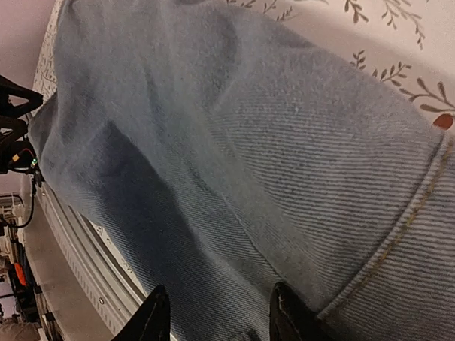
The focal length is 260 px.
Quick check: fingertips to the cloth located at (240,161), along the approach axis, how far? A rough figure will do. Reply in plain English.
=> Ignoring sideways offset, the cloth located at (240,161) is ahead of the fingertips along the tool axis by 4 centimetres.
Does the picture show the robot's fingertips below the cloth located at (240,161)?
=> Yes.
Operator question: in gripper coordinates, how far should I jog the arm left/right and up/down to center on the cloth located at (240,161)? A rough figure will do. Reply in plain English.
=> The alignment correction needed for the cloth located at (240,161) in the gripper frame is 1 centimetre right and 4 centimetres up.
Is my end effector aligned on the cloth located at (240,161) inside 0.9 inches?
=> No.
